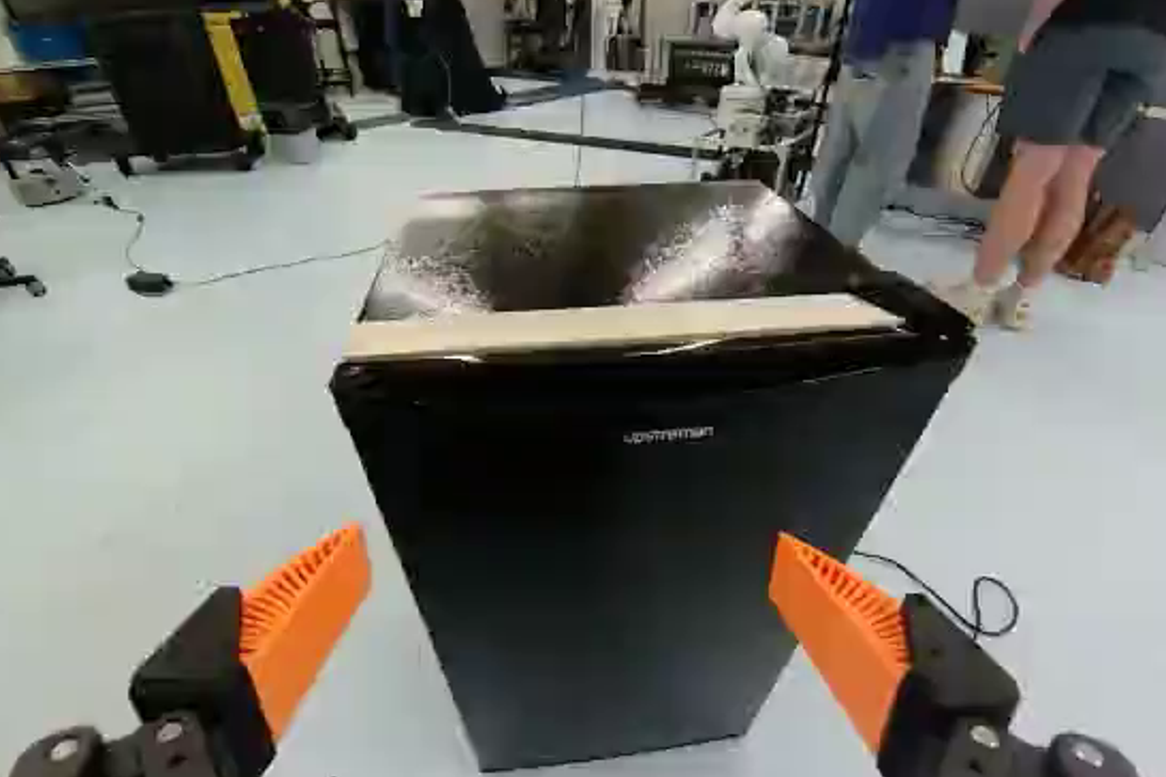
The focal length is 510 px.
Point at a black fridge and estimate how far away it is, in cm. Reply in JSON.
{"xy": [622, 605], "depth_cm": 55.4}
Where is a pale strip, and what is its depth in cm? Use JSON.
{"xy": [622, 325], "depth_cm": 39.4}
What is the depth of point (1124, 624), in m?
1.063
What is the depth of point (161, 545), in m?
1.208
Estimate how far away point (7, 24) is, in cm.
328.7
